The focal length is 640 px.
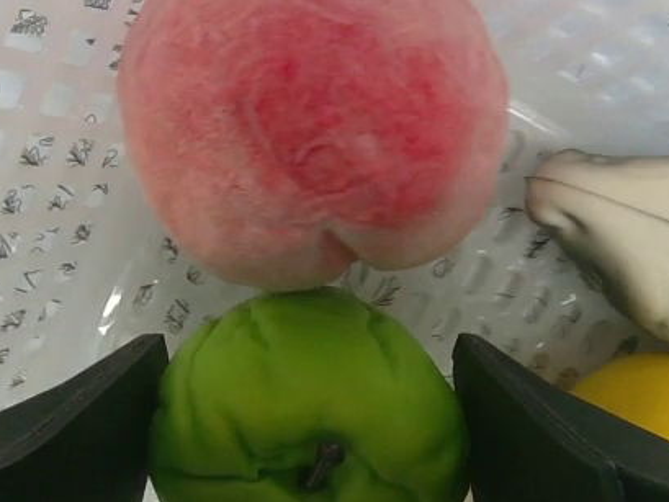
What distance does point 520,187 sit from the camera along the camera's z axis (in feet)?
0.55

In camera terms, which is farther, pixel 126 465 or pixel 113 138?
pixel 113 138

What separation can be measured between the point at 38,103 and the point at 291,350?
6.3 centimetres

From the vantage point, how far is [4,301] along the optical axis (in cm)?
13.5

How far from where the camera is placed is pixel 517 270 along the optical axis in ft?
0.57

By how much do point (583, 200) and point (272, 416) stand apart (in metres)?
0.08

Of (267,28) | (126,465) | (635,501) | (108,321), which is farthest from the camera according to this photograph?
(108,321)

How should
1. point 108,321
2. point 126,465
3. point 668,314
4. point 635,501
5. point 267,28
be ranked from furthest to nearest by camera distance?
point 108,321
point 668,314
point 126,465
point 267,28
point 635,501

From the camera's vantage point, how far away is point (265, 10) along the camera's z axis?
90 mm

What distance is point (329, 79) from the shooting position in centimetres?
8.8

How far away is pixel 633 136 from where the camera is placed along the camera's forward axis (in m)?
0.15

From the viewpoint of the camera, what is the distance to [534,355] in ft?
0.59

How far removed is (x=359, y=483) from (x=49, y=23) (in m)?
0.09

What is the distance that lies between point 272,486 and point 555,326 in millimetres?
103

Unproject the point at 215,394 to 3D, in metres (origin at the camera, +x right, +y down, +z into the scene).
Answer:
(-0.020, 0.024, 0.107)

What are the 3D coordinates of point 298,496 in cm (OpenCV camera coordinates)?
(-0.6, 4.1, 10.6)

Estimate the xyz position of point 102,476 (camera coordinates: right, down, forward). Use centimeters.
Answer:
(-3.7, 3.6, 10.0)

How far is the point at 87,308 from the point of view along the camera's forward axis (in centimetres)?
16.8

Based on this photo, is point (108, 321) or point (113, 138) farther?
point (108, 321)

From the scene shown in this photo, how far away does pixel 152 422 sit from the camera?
118mm

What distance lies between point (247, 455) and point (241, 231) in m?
0.04

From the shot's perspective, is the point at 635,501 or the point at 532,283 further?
the point at 532,283

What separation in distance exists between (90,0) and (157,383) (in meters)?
0.07
